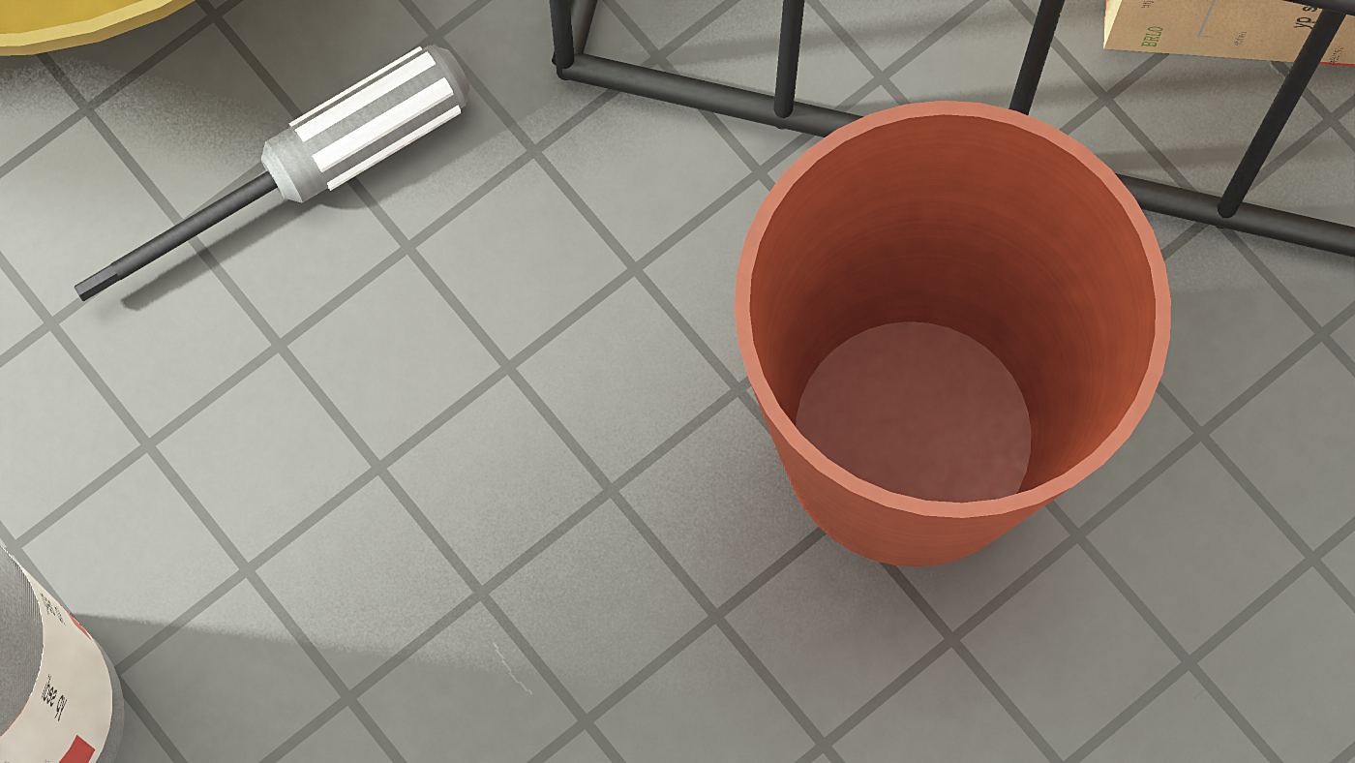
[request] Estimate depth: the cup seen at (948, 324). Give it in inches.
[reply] 27 inches
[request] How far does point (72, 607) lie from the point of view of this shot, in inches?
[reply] 26 inches
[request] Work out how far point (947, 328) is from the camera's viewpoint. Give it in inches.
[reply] 27 inches
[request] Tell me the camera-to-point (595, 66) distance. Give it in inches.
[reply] 27 inches
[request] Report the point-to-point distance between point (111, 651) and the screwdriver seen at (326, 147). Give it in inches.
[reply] 5 inches
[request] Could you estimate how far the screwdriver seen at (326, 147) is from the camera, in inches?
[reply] 27 inches
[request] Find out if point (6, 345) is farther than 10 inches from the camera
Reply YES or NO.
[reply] YES
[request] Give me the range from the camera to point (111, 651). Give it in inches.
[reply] 26 inches
